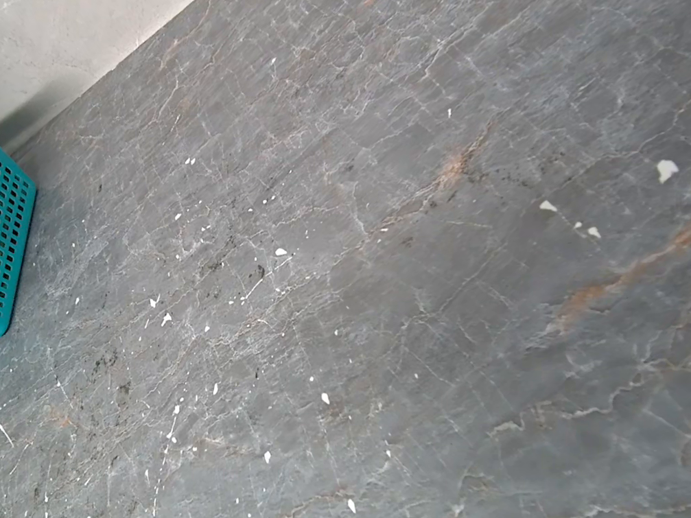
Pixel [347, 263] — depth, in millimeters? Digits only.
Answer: 302
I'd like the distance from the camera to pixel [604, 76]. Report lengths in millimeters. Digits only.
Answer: 285
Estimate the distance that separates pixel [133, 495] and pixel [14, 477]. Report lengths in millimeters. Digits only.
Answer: 159
